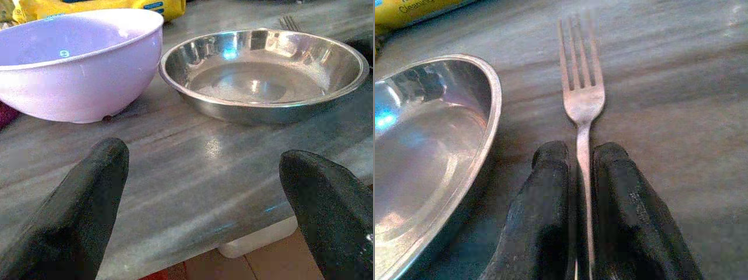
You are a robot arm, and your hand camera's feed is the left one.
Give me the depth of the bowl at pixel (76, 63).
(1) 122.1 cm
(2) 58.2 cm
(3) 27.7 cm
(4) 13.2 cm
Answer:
4
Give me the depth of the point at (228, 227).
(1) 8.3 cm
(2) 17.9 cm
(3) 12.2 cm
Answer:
3
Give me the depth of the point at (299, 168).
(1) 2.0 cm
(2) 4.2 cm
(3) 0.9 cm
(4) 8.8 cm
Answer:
4
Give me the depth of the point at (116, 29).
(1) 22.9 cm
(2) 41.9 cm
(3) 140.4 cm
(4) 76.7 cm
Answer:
1
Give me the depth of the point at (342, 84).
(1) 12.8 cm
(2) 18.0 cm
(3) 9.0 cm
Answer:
2
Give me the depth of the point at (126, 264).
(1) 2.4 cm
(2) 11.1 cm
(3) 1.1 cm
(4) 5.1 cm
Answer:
2
